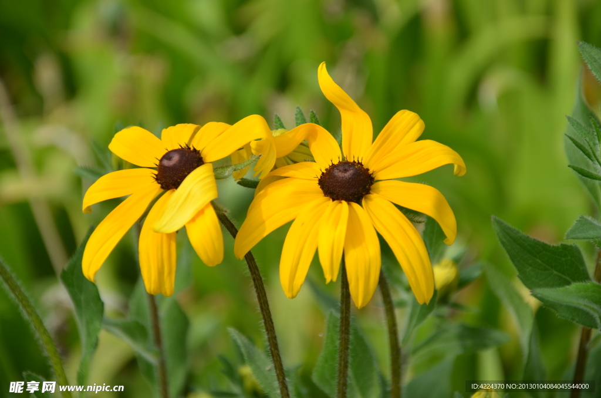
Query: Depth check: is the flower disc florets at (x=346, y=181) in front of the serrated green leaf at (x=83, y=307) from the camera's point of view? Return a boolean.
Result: true
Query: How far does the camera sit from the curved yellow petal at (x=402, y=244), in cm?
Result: 25.4
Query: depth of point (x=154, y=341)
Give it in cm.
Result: 34.5
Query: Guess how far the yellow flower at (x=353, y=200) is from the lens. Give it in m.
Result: 0.266
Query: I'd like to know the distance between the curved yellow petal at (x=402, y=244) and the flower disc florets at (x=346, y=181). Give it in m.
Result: 0.026
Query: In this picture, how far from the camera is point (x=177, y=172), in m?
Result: 0.266
